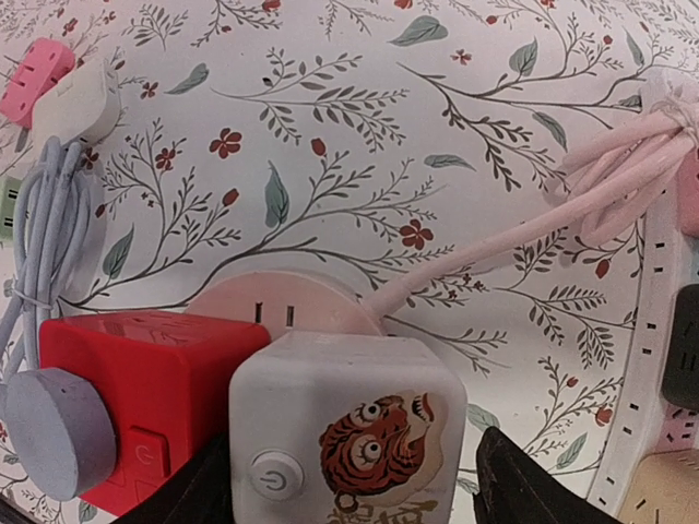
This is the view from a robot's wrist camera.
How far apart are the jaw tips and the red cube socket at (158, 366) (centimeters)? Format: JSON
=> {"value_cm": 5.6}
